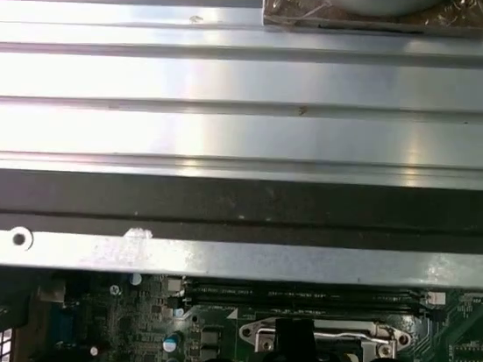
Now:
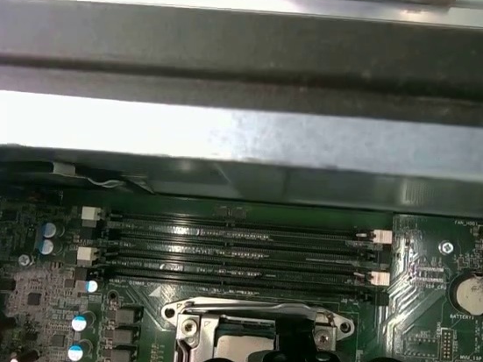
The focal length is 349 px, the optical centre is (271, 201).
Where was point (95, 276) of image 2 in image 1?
[183, 305]
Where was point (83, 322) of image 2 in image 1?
[173, 344]
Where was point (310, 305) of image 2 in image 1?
[373, 321]
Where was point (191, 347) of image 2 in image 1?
out of view
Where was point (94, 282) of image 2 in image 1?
[181, 309]
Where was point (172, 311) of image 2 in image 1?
[248, 331]
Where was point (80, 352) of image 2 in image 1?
out of view
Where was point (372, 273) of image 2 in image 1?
[429, 294]
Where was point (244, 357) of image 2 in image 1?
out of view
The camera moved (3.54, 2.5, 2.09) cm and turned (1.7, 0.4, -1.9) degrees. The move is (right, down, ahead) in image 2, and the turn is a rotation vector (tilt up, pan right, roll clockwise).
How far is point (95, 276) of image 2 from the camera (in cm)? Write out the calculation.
In image 1: (183, 305)
Lens distortion: small
Corrected for the turn = (183, 305) rotated by (-1.7, -0.4, 1.9) degrees = (176, 314)
Parallax in x = 176 - 95 = 81 px
Pixels from centre = 176 - 271 = -95 px
Depth = (focal length * move right - pixels from centre * move ahead) / parallax = (349 * 3.54 - (-95) * 2.09) / 81 = (1235.46 - (-198.55)) / 81 = 1434.01 / 81 = 17.7 cm
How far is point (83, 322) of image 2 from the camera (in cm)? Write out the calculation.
In image 1: (173, 344)
Lens distortion: small
Corrected for the turn = (173, 344) rotated by (-1.7, -0.4, 1.9) degrees = (164, 353)
Parallax in x = 164 - 83 = 81 px
Pixels from centre = 164 - 271 = -107 px
Depth = (focal length * move right - pixels from centre * move ahead) / parallax = (349 * 3.54 - (-107) * 2.09) / 81 = (1235.46 - (-223.63)) / 81 = 1459.09 / 81 = 18.0 cm
